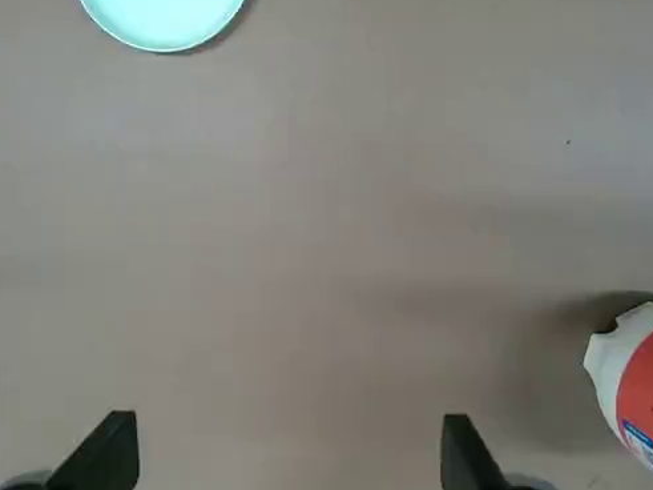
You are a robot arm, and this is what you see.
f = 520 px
Query: how much do we translate the arm in the plane at right angles to the fingers to target the label at (641,445)
Measure in centimeters.
Result: 29.2 cm to the right; 15.9 cm down
Query: What is the projected distance from the fingertips to the label at (641,445) along the approach direction, in centimeters?
Result: approx. 29.1 cm
